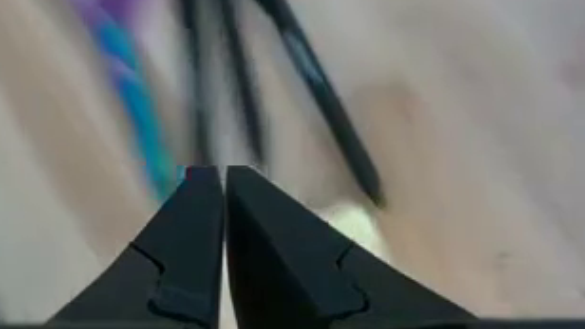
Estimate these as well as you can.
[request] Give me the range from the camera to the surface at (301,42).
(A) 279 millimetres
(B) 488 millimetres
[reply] (A)
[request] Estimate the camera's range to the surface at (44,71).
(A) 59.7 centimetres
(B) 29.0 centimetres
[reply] (B)
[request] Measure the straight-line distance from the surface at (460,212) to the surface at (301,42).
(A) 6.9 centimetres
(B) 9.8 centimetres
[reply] (B)
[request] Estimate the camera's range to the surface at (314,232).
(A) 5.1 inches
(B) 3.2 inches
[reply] (B)
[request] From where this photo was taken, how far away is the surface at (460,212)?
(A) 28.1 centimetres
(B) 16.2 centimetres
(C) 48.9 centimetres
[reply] (A)
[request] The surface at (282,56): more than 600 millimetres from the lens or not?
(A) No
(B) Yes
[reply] (A)
